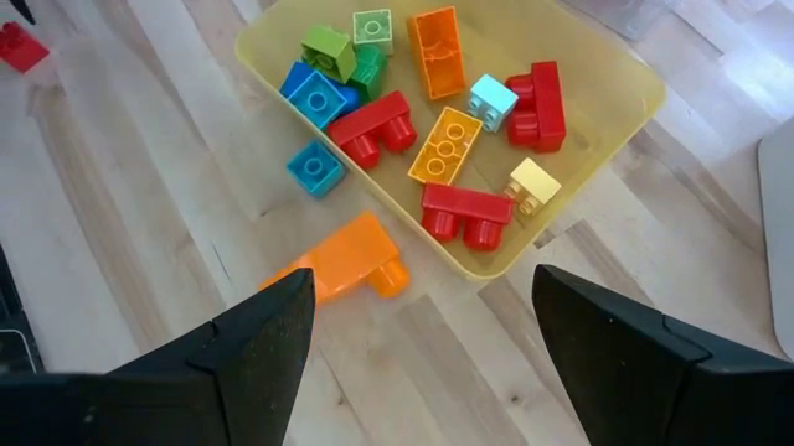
<question>Which lateral side of the fingertips, as seen in the photo, is the light blue block seen at <491, 98> on?</question>
<answer>right</answer>
<question>Which side should the gripper move toward to decrease its distance from the yellow tray seen at <516, 32>?</question>
<answer>right</answer>
<question>Is the orange block seen at <431, 25> situated within 0.4 m of the tips of the gripper's fingers, straight-line?</question>
<answer>yep</answer>
<question>Which vertical direction in the image is the light blue block seen at <491, 98> from the orange block seen at <431, 25>? Answer up or down.</question>
<answer>down</answer>
<question>Gripper should back off from the yellow tray seen at <516, 32>. Down or up in the image?</question>
<answer>down</answer>
